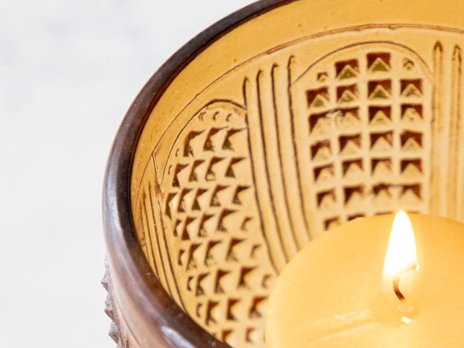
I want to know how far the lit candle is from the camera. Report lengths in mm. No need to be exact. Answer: 336
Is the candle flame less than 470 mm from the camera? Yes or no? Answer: yes
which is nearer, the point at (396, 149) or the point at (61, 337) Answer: point at (396, 149)
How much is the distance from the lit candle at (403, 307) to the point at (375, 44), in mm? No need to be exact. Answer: 44
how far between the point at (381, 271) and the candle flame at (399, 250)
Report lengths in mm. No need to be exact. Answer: 12
